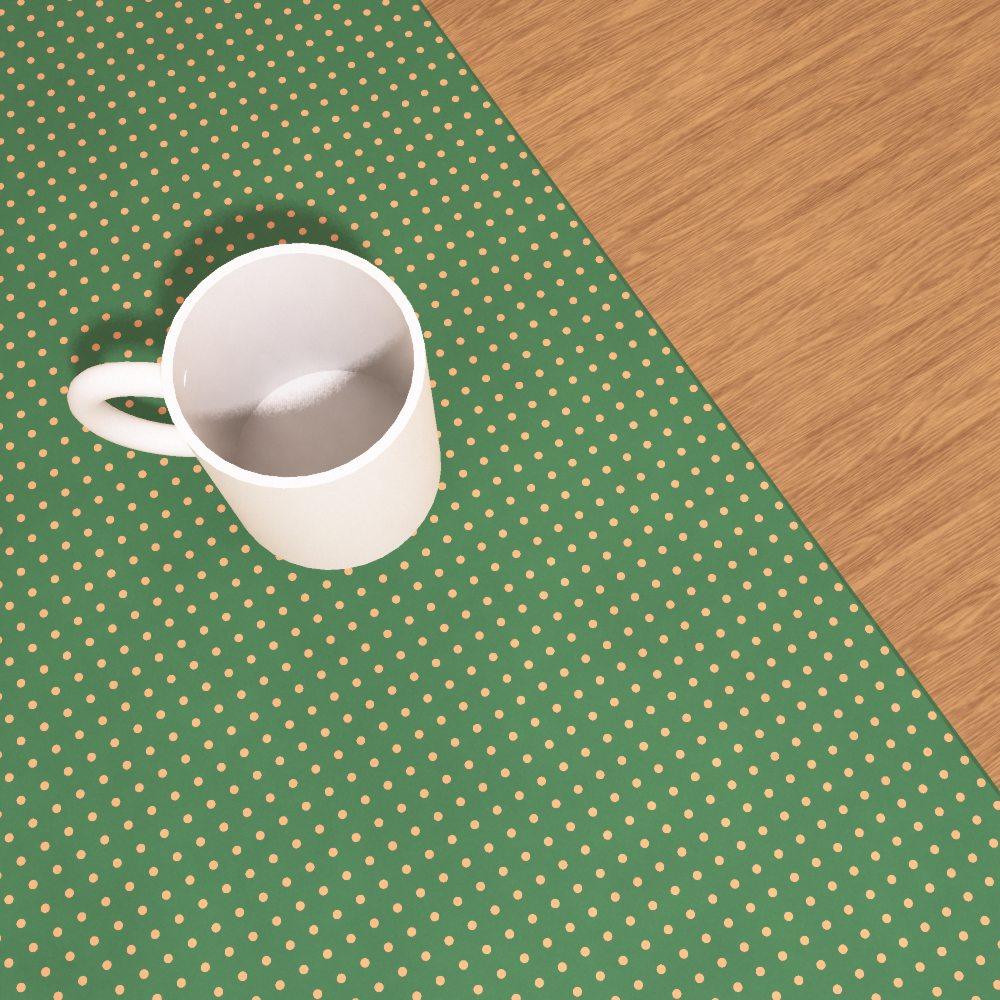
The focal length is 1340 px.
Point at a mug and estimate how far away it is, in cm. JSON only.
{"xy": [291, 402], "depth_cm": 45.1}
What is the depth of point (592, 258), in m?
0.471
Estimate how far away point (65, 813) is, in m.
0.416
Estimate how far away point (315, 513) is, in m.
0.376
